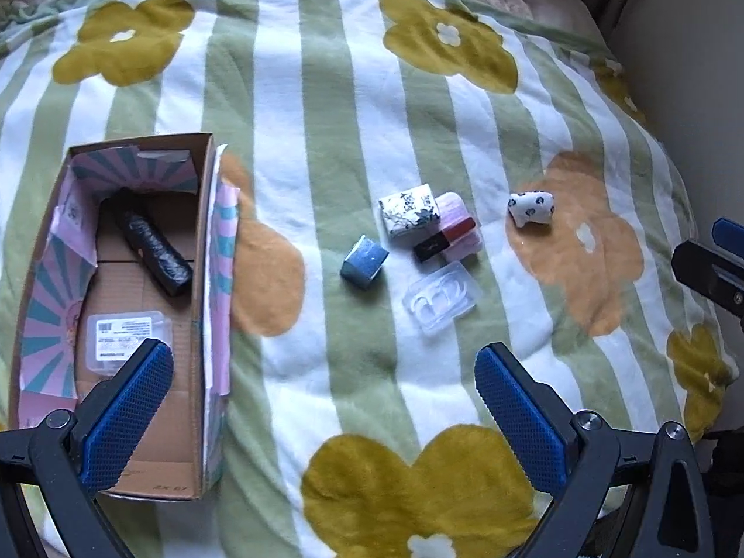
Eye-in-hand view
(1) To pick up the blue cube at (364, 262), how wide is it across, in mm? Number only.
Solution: 40
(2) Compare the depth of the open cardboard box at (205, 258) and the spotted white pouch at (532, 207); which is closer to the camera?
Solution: open cardboard box
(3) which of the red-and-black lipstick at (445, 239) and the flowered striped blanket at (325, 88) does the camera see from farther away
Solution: flowered striped blanket
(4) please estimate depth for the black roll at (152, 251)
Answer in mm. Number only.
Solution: 364
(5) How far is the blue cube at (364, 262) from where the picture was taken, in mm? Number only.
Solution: 386
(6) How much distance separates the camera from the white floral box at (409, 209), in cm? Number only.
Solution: 42.1
